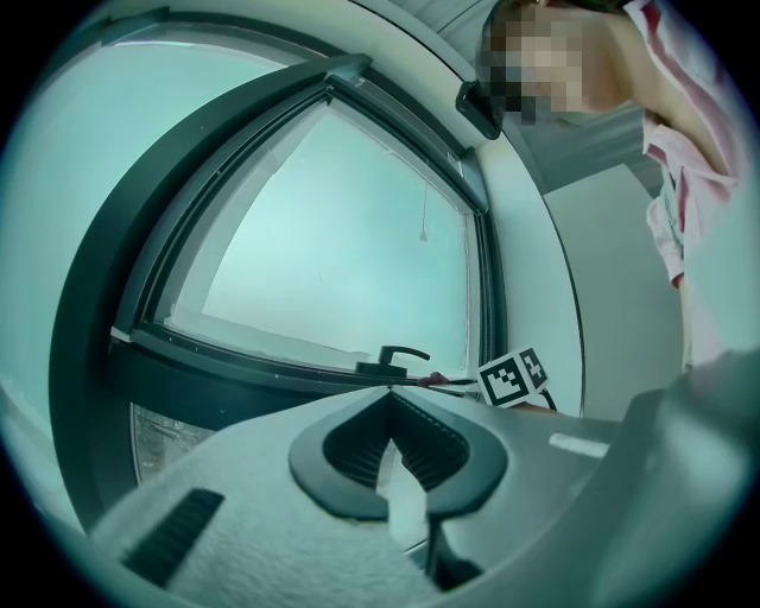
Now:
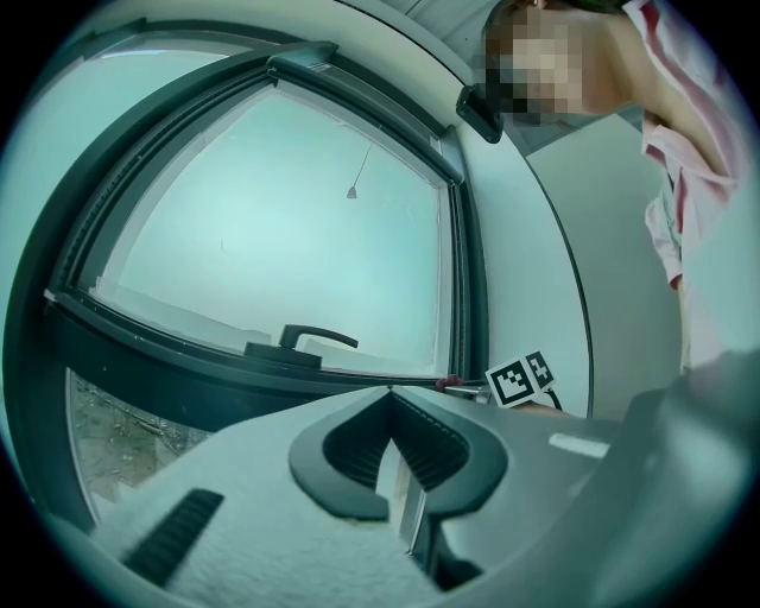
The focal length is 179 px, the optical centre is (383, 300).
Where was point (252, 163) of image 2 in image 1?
[329, 193]
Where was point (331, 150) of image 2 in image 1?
[388, 182]
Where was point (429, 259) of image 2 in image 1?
[461, 282]
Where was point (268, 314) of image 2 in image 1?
[364, 336]
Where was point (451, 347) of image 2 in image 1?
[480, 355]
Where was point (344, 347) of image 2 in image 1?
[413, 359]
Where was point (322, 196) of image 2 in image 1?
[389, 231]
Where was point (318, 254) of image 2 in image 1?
[393, 285]
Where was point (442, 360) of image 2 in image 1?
[472, 365]
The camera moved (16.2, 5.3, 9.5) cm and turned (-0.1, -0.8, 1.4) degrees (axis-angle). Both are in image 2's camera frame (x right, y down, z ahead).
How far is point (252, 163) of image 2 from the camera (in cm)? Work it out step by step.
Same point in image 1: (329, 193)
Lens distortion: too large to triangulate
Depth by eye ~ 28.6 cm
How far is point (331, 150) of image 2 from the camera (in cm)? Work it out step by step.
Same point in image 1: (388, 182)
Lens distortion: too large to triangulate
Depth by eye ~ 41.4 cm
